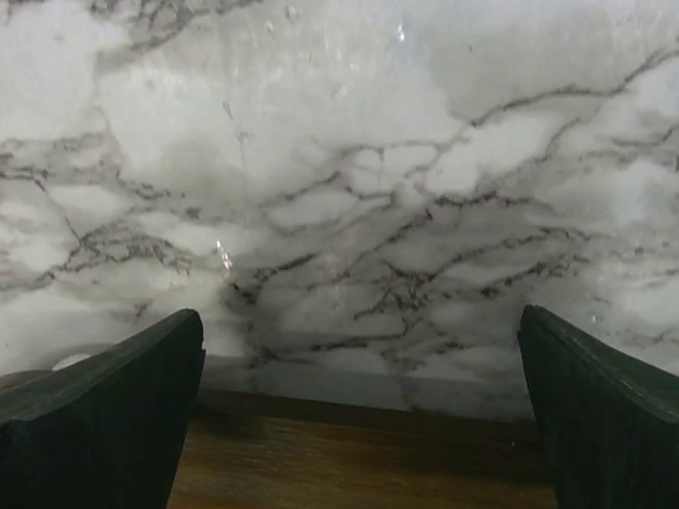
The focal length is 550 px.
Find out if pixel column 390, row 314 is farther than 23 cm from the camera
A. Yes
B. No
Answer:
B. No
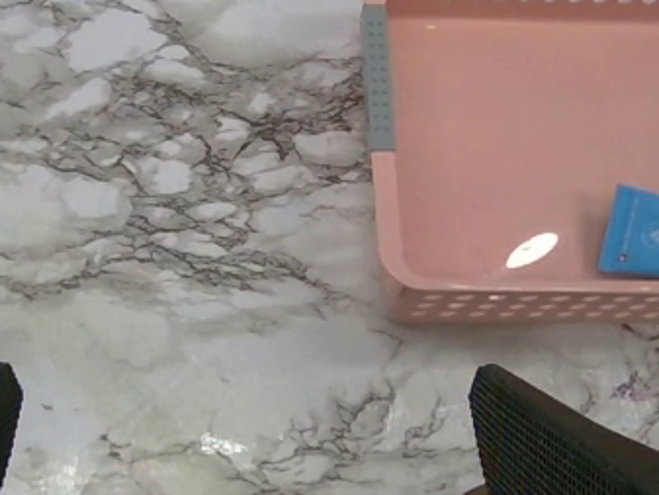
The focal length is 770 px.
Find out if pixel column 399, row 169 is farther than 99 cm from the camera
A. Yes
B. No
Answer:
B. No
